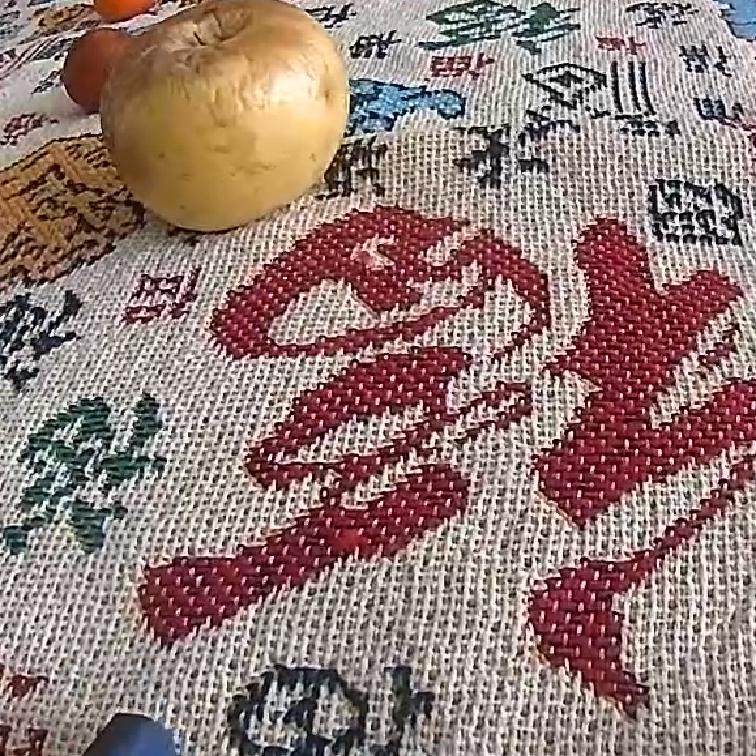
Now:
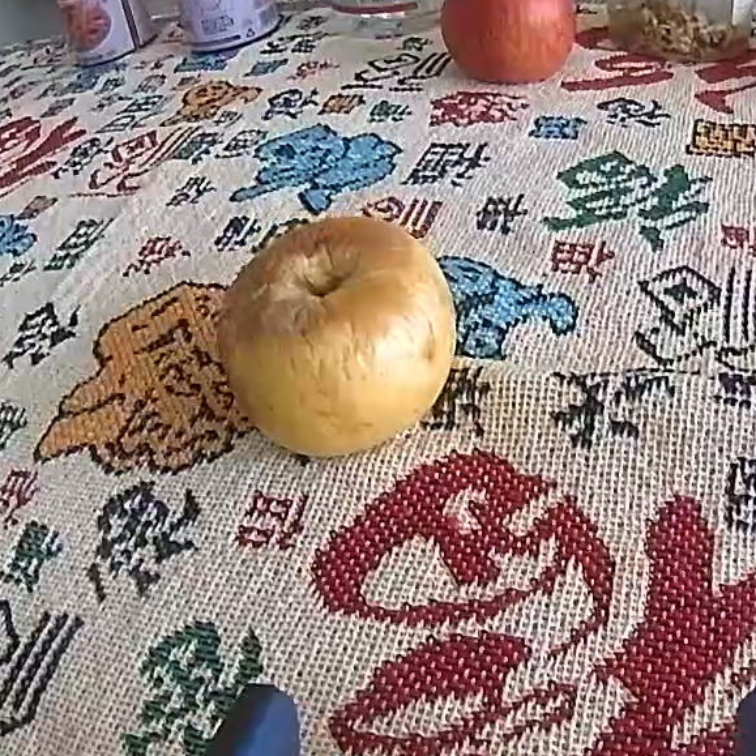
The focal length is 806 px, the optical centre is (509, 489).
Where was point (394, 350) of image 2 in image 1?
[292, 83]
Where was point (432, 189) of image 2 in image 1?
hidden
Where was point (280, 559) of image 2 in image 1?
[173, 326]
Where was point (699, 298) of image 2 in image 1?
[585, 82]
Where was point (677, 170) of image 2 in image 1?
[544, 6]
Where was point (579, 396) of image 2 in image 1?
[481, 142]
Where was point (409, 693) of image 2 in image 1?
[336, 417]
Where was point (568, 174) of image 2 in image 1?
[437, 15]
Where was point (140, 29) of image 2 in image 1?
out of view
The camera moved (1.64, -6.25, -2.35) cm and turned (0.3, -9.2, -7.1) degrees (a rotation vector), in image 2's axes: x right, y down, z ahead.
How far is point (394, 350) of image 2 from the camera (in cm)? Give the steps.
Match in image 1: (292, 83)
Lens distortion: too large to triangulate
Depth ≈ 19.3 cm
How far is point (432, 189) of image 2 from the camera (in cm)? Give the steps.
Match in image 1: hidden, so can't triangulate
Depth ≈ 30.8 cm
